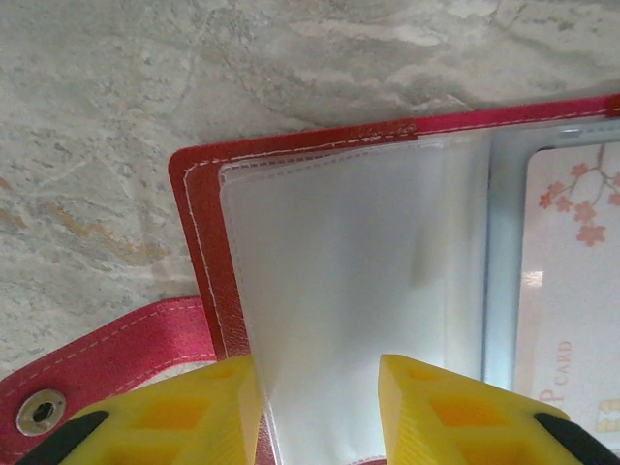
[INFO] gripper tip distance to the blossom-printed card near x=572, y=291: 0.07 metres
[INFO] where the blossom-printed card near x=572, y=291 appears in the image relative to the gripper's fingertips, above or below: above
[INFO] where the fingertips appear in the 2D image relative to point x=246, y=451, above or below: above
